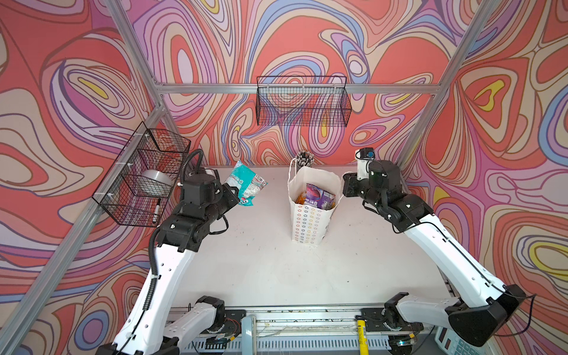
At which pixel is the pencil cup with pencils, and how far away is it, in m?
(304, 158), 1.012 m
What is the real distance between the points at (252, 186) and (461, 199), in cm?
79.1
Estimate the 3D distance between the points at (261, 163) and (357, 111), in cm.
58.0
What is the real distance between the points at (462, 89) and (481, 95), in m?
0.10
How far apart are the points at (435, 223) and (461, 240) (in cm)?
51.6
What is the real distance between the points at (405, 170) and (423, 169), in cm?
16.5
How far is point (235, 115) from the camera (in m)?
1.04
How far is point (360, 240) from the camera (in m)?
0.95
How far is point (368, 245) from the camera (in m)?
0.93
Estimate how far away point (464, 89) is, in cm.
82.5
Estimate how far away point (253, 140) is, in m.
1.15
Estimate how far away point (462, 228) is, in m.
0.82
